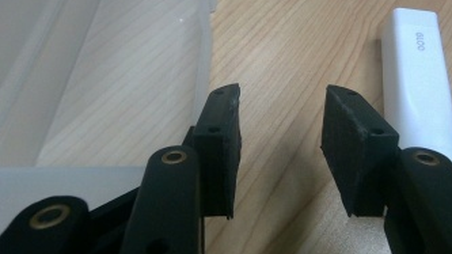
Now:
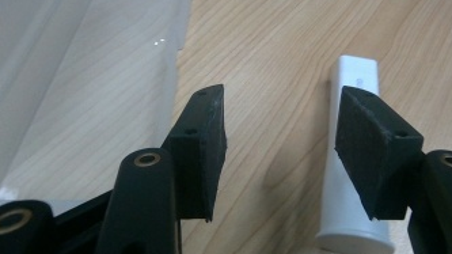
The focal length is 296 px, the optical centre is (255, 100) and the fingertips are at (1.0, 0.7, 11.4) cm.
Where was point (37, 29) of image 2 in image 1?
out of view
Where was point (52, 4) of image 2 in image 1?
out of view
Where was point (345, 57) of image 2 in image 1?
[400, 10]
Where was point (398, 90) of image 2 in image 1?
out of view
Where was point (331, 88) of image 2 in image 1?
[383, 48]
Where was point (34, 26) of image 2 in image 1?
out of view
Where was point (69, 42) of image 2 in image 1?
[96, 9]
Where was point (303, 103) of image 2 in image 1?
[351, 64]
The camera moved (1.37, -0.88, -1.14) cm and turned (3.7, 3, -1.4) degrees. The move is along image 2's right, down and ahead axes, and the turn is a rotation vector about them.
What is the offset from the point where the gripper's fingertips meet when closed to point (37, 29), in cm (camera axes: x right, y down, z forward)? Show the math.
Match in image 1: out of view, so can't triangulate
Depth: about 16.2 cm
Right of the camera: about -12.1 cm
Down from the camera: about -4.0 cm
From the fingertips = (right, down, depth) - fingertips = (-12.1, -4.0, 16.2) - (1.0, 0.7, 11.4) = (-13.1, -4.7, 4.8) cm
Between the fingers? no
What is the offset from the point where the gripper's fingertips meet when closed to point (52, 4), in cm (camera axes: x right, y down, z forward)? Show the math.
Match in image 1: out of view, so can't triangulate
Depth: about 17.3 cm
Right of the camera: about -12.0 cm
Down from the camera: about -5.7 cm
From the fingertips = (right, down, depth) - fingertips = (-12.0, -5.7, 17.3) - (1.0, 0.7, 11.4) = (-13.0, -6.4, 5.9) cm
Between the fingers? no
